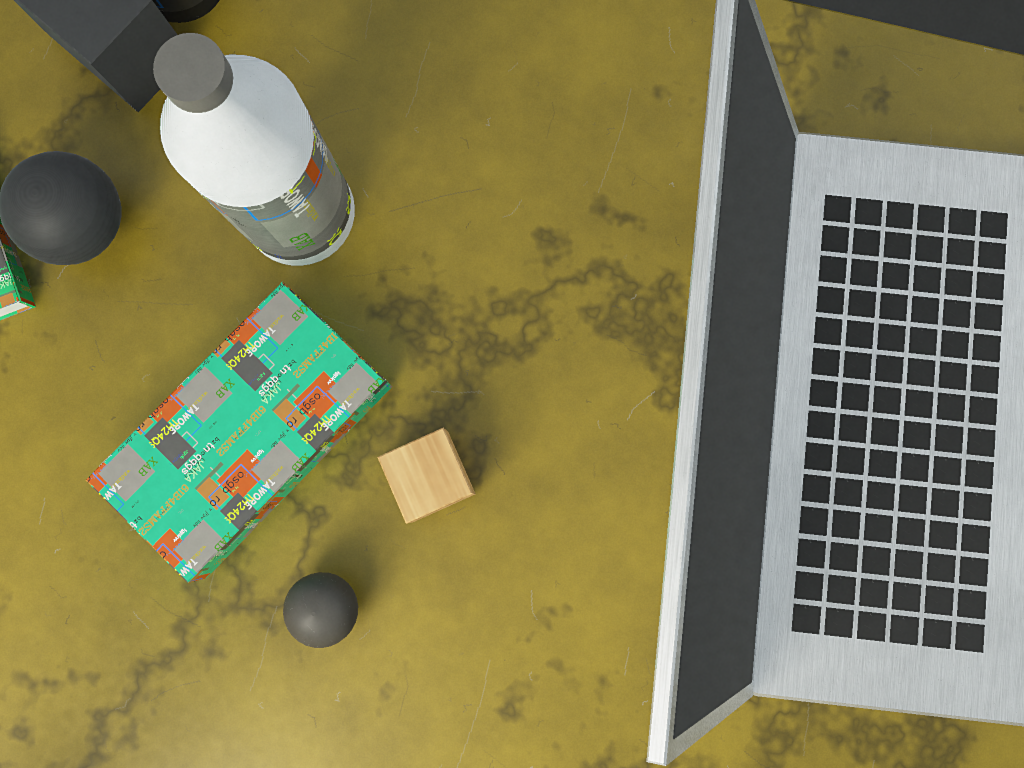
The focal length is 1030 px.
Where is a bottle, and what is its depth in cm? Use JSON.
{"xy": [252, 150], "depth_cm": 47.3}
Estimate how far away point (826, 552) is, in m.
0.60
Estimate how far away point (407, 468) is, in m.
0.58
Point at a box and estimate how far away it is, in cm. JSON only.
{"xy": [238, 434], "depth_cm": 59.1}
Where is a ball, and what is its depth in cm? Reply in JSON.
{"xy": [60, 208], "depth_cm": 58.0}
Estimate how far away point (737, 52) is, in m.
0.45
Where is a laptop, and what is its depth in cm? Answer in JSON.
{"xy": [843, 421], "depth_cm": 61.2}
